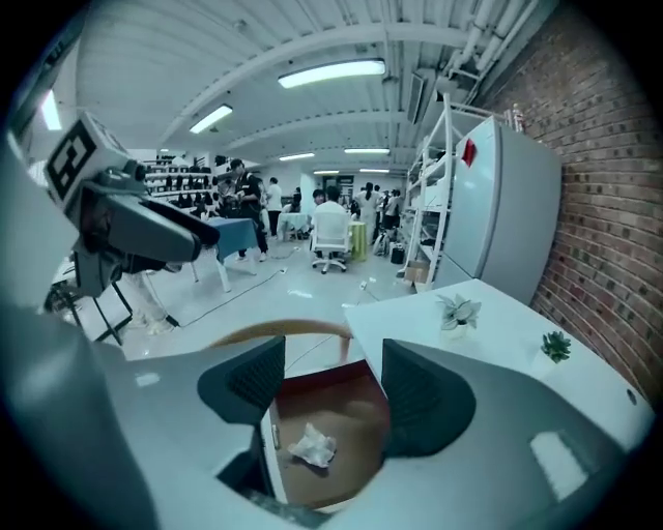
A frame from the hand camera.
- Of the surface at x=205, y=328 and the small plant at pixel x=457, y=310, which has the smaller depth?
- The small plant at pixel x=457, y=310.
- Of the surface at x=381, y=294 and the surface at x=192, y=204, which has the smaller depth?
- The surface at x=381, y=294.
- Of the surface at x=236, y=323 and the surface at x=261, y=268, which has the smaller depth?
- The surface at x=236, y=323.
